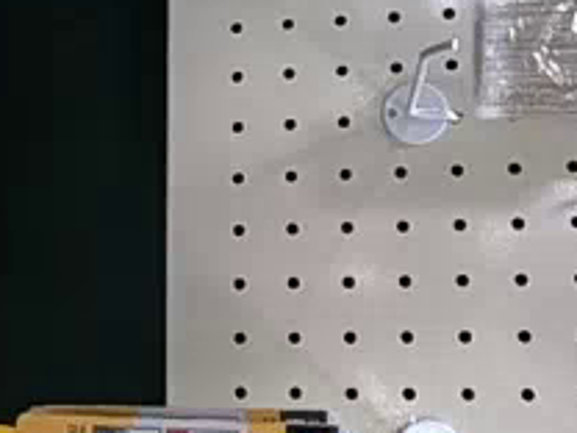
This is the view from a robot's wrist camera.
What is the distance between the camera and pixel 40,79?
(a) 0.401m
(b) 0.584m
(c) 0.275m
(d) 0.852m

(a) 0.401m

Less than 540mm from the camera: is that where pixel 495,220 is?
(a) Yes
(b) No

(a) Yes

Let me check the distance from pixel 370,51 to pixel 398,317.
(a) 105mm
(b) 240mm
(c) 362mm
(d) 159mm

(d) 159mm

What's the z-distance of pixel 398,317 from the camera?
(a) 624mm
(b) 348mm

(b) 348mm

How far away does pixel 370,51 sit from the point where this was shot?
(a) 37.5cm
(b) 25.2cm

(a) 37.5cm

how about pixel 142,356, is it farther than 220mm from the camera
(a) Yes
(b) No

(a) Yes

